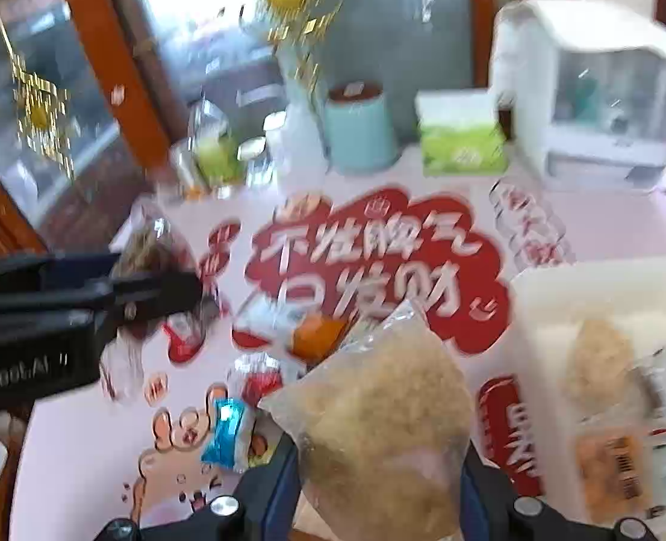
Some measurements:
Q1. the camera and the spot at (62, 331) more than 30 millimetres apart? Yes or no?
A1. Yes

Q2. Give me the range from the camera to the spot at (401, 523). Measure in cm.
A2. 9.5 centimetres

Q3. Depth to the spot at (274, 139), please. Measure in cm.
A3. 59.3 centimetres

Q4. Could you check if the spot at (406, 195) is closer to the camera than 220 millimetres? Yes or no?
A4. No

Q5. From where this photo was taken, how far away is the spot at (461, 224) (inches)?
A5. 18.1 inches

